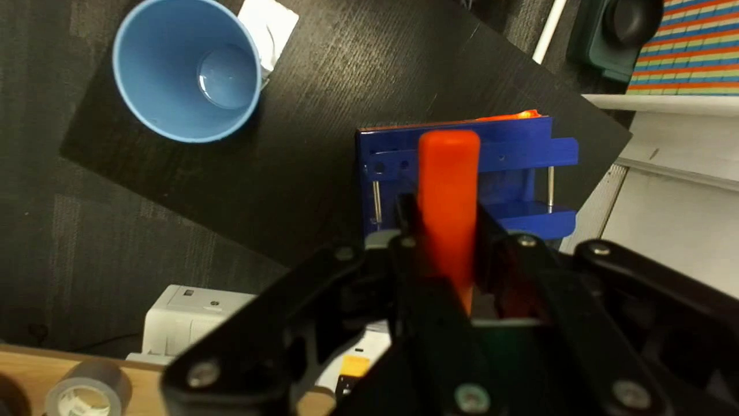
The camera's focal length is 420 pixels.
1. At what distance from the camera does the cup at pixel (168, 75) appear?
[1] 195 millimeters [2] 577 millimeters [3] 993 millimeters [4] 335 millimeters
4
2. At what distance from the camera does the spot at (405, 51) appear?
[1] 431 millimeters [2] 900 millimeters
1
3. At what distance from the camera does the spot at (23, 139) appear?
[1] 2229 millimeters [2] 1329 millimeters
2
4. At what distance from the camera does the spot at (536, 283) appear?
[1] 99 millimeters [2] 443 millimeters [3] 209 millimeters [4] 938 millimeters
1
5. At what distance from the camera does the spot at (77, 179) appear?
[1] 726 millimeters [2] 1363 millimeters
2
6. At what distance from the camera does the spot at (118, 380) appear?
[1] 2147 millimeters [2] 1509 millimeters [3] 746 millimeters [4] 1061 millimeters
3
